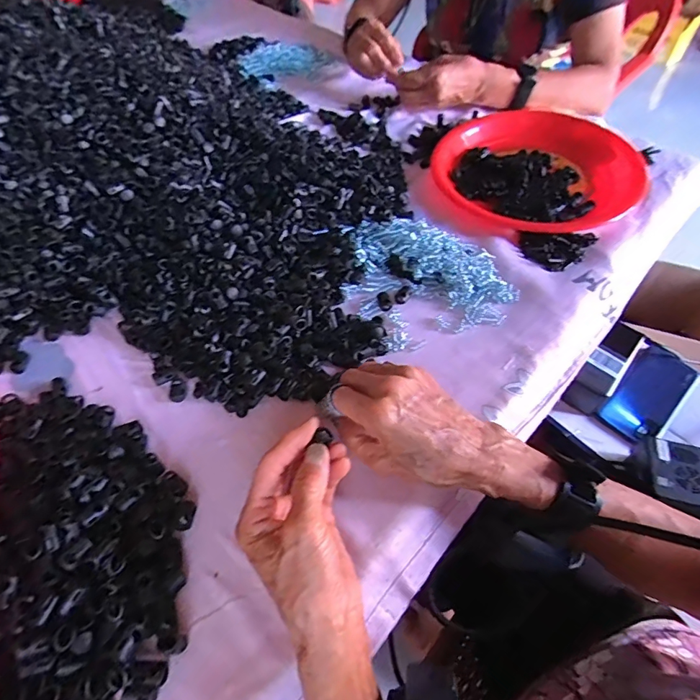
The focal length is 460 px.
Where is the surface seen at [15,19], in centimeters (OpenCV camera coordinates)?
(-51.2, -50.6, 70.6)

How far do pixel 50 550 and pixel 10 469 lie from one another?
0.081 m

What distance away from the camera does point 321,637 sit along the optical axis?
0.261m

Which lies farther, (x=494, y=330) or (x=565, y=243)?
(x=565, y=243)

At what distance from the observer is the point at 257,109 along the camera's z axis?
2.248 ft

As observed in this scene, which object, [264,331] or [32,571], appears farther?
[264,331]

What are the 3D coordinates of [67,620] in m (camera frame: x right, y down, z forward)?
(-0.174, 0.167, 0.284)

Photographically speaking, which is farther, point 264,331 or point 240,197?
point 240,197

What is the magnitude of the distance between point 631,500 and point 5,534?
452 millimetres

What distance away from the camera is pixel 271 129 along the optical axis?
0.590 meters

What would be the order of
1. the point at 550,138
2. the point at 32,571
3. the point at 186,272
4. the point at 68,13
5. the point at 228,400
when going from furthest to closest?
the point at 68,13 → the point at 550,138 → the point at 186,272 → the point at 228,400 → the point at 32,571

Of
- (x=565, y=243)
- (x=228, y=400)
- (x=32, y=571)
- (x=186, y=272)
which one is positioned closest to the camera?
(x=32, y=571)

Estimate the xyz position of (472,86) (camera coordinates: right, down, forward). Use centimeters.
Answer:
(18.9, -40.7, 71.2)

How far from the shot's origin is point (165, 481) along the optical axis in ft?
1.158

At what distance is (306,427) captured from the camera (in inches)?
12.51

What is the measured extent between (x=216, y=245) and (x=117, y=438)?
0.217m

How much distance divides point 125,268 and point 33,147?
166mm

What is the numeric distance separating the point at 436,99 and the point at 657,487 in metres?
0.615

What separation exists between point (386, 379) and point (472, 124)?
1.905ft

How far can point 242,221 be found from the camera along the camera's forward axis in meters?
0.532

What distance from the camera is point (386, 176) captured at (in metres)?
0.602

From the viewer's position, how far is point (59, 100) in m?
0.502

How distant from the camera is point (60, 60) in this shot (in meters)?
0.524
